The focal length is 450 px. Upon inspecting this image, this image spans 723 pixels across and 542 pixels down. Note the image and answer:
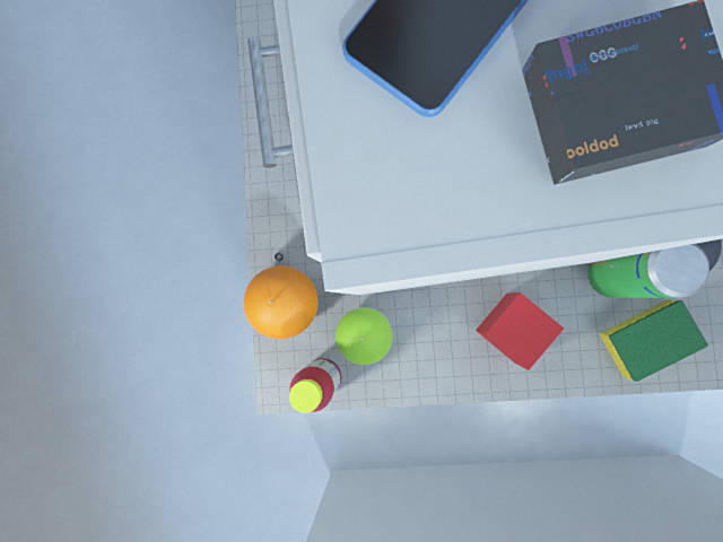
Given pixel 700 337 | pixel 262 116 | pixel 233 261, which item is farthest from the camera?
pixel 233 261

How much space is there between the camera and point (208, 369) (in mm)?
1174

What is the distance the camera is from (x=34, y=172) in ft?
4.076

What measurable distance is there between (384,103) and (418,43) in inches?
1.52

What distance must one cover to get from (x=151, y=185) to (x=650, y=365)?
46.63 inches

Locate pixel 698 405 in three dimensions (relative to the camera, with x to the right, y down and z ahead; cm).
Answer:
(80.8, 32.3, 108.3)

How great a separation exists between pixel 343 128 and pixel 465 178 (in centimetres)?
8.0

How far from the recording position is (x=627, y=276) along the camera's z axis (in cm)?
44.2

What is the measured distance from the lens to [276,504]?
3.742ft

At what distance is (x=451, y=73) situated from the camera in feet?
0.866

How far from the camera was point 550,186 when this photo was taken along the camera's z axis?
0.264 metres

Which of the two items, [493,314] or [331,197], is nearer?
[331,197]

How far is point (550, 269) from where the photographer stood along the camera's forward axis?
1.769ft

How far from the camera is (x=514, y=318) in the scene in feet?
1.579

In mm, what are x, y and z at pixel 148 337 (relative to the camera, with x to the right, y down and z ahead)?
(-561, 174, 1191)

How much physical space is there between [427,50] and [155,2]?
1305 mm

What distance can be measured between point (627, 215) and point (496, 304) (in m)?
0.290

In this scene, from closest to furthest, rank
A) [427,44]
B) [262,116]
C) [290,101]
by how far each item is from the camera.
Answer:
[427,44] → [290,101] → [262,116]

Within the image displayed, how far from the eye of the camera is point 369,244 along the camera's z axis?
0.270m

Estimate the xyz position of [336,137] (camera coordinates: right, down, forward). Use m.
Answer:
(-0.015, -0.081, 0.275)

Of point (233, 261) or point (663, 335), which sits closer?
point (663, 335)

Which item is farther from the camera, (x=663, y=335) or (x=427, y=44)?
(x=663, y=335)

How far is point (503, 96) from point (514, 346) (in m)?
0.290
